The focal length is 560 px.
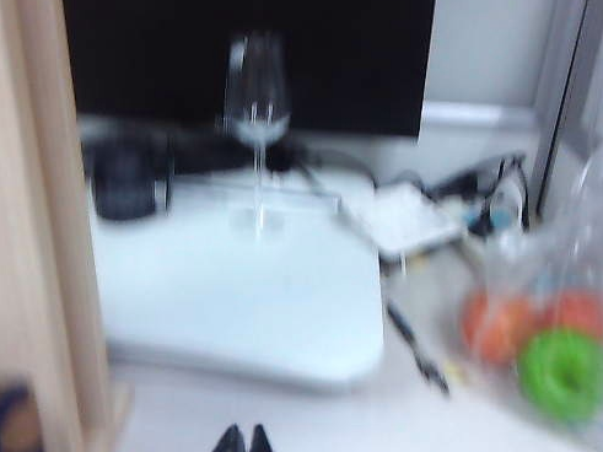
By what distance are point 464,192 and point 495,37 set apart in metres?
0.238

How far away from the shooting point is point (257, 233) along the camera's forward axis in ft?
2.273

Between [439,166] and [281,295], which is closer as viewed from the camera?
[281,295]

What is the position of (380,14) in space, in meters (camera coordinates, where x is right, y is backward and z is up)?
(0.097, -0.684, 0.261)

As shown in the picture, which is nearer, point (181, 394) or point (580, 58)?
point (181, 394)

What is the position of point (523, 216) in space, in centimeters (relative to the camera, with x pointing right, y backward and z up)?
(31.9, -80.5, 1.3)

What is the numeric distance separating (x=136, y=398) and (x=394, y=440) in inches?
9.22

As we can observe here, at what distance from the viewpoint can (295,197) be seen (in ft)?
2.538

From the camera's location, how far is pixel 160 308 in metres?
0.548

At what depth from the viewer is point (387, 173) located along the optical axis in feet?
2.939

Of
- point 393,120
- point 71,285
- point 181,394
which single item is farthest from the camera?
point 393,120

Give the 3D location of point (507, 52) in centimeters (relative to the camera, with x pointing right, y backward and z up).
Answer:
(31.5, -85.2, 26.5)

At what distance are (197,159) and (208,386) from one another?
0.383 m

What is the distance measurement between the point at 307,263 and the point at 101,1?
43.1 cm

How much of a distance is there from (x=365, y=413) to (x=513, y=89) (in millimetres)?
595

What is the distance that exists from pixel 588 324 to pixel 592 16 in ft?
1.543

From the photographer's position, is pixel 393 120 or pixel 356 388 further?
pixel 393 120

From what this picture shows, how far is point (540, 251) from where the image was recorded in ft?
1.615

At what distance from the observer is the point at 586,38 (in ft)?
2.511

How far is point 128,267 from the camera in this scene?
611mm

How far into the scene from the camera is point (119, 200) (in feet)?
2.233

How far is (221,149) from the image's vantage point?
2.771 feet

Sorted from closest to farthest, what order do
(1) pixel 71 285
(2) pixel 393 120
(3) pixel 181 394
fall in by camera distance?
(1) pixel 71 285, (3) pixel 181 394, (2) pixel 393 120
